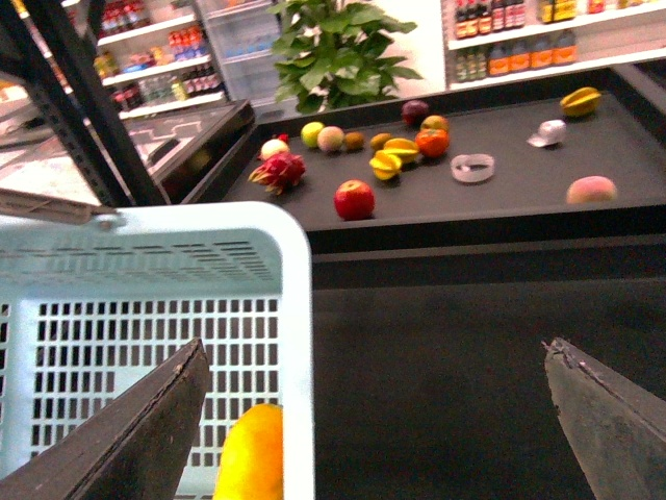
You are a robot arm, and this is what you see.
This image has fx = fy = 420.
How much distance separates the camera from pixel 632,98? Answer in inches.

The camera is 41.9 inches from pixel 632,98.

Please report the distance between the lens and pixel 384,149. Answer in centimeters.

114.7 centimeters from the camera.

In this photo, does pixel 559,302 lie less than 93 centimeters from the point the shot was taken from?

Yep

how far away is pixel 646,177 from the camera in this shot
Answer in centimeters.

That's 84.5 centimeters.

